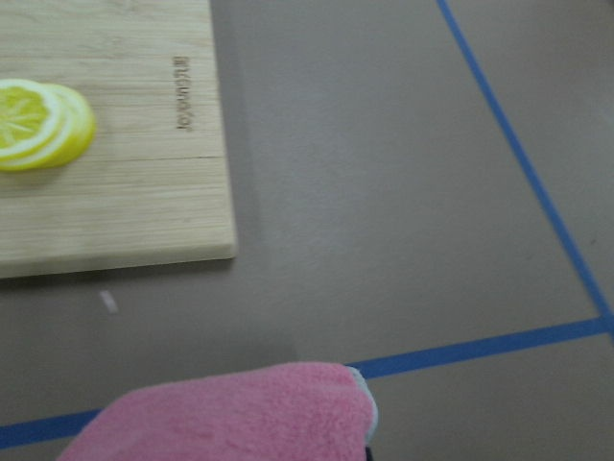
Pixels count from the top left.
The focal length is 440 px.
**Question:** Checking: how far is the spot at pixel x=574, y=144 from the spot at pixel x=209, y=239?
Options: 20.3cm | 29.9cm
**Answer:** 29.9cm

**Question:** Checking: how far is the spot at pixel x=36, y=304 from the spot at pixel x=587, y=21?
Options: 54.1cm | 107.2cm
**Answer:** 54.1cm

**Question:** Checking: how far is the spot at pixel x=562, y=103 from the spot at pixel x=252, y=107?
Options: 26.5cm | 54.9cm
**Answer:** 26.5cm

**Question:** Looking at this photo, what's the depth of the spot at pixel x=574, y=144?
Options: 22.9cm | 35.7cm | 14.7cm
**Answer:** 35.7cm

**Question:** How far away does the spot at pixel x=587, y=21 sit from the point where this was shot?
Options: 44.9cm | 72.6cm | 27.8cm | 17.2cm
**Answer:** 44.9cm

**Question:** The spot at pixel x=36, y=304 is less than 10cm from camera, true?
Options: Yes | No
**Answer:** No

